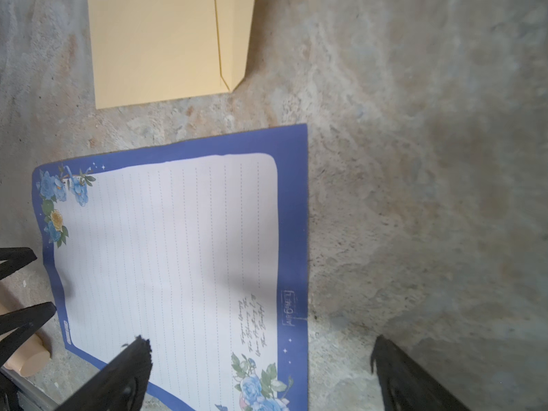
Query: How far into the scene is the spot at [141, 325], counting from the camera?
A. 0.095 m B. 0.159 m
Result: B.
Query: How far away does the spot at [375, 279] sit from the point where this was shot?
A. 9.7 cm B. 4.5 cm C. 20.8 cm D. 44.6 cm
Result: A.
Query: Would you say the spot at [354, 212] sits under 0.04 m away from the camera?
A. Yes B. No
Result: B.
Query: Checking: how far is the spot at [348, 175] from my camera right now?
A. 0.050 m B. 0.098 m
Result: B.
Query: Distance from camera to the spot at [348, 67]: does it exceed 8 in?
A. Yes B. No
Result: B.
